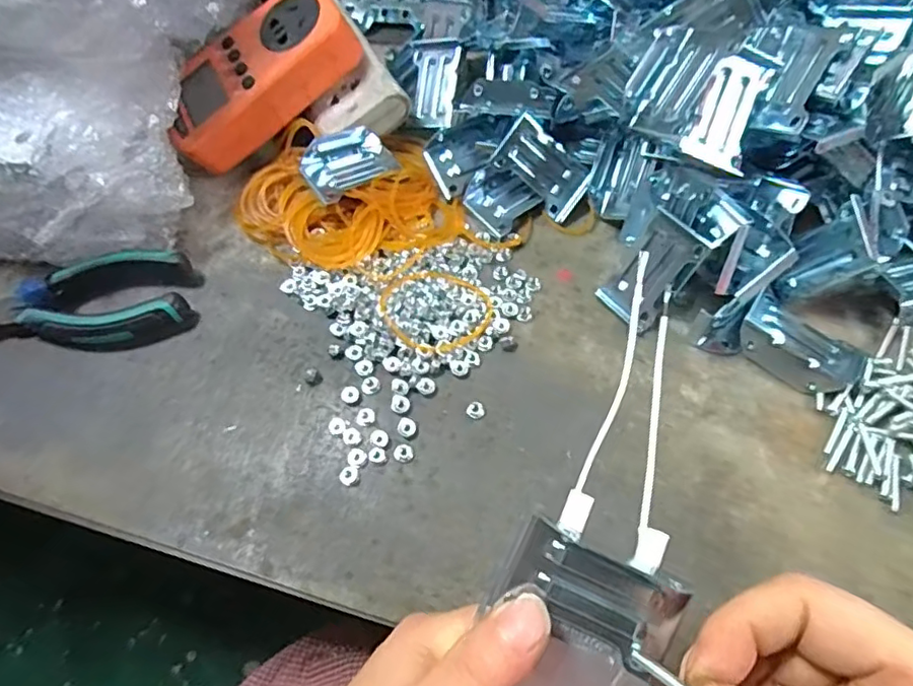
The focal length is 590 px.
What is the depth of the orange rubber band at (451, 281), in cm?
32.8
